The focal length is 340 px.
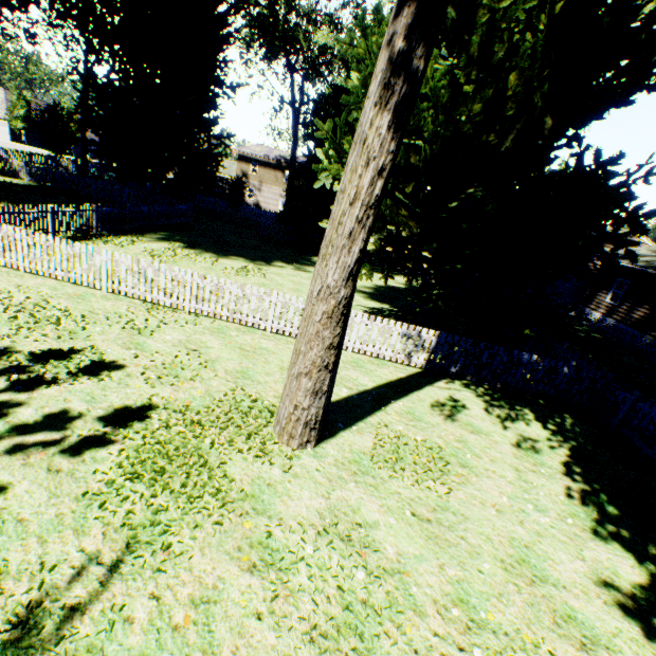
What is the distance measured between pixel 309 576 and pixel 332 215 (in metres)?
4.61

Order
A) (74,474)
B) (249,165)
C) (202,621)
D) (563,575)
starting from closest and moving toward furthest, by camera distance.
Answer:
(202,621) → (74,474) → (563,575) → (249,165)

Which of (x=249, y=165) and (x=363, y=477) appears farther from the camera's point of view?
(x=249, y=165)

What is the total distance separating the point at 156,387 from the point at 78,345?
2303 mm

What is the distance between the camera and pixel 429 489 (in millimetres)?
5740

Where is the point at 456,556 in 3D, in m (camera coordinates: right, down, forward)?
(1.78, 3.17, 4.68)

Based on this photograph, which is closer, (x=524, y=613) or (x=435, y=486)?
(x=524, y=613)

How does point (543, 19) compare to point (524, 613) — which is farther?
point (543, 19)

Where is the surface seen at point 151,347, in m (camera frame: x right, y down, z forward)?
(-4.12, 0.46, 7.86)

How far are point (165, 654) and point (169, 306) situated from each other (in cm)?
854

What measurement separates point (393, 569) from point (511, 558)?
6.30 feet

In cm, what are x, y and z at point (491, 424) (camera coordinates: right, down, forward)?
(396, 236, 824)

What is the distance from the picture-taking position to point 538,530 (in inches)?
215

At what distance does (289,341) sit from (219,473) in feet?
17.3

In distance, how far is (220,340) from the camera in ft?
29.5

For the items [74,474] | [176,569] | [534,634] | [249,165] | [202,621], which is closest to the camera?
[202,621]

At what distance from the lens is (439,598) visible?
409 centimetres

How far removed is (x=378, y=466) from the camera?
597 centimetres

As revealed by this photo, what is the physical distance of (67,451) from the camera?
15.7 ft

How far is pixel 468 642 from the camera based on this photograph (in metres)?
3.72

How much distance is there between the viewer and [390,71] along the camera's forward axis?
4.11 metres

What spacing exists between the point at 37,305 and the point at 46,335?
1774 mm

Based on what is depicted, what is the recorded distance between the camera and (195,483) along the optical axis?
475 cm
